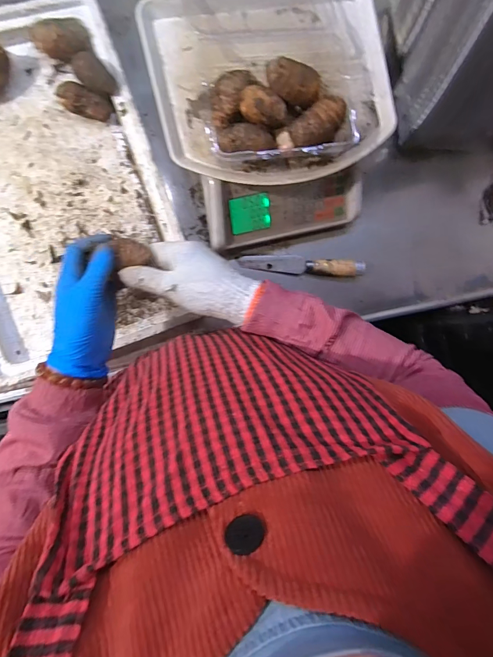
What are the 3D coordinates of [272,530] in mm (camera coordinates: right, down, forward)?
(13, 100, 176)

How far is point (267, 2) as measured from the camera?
1.480ft

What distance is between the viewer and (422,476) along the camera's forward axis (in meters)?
0.195

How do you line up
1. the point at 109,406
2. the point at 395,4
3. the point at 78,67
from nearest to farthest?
the point at 109,406
the point at 78,67
the point at 395,4

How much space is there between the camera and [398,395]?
266 millimetres

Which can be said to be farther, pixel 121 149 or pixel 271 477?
pixel 121 149

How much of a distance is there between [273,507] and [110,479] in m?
0.110

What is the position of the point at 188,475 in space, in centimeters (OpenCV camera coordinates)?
(-3.5, 8.7, 21.1)

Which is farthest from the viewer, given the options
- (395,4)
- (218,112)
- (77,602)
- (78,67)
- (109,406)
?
(395,4)

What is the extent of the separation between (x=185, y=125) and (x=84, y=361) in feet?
1.000

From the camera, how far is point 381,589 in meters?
0.151

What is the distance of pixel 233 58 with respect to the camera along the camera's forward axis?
0.438m

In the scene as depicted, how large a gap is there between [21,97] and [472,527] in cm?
68.2

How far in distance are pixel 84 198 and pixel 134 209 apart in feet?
0.228

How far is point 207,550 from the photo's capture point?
18.5 centimetres

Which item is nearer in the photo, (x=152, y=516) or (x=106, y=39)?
(x=152, y=516)

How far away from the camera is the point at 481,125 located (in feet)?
1.827

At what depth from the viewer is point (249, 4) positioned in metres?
0.446

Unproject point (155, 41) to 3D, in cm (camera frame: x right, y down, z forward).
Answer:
(-10.8, -34.1, 42.3)

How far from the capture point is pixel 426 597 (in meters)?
0.153

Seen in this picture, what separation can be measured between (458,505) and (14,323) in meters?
0.541

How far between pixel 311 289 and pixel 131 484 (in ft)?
1.445

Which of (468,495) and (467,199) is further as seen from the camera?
(467,199)
